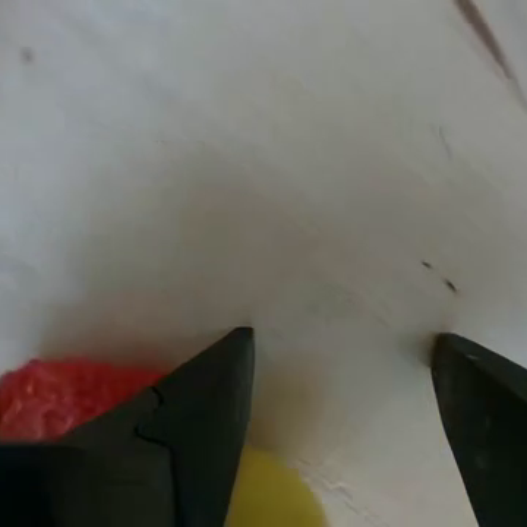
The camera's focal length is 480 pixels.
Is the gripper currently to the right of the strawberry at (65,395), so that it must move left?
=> Yes
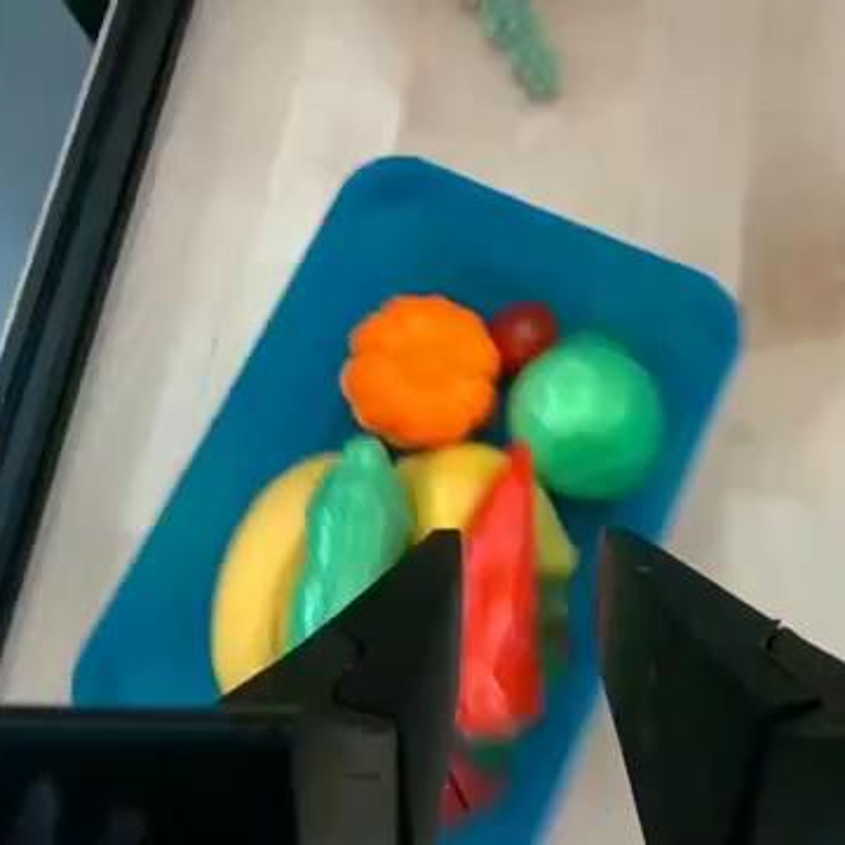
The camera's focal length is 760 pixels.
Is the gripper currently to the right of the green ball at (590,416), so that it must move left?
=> No
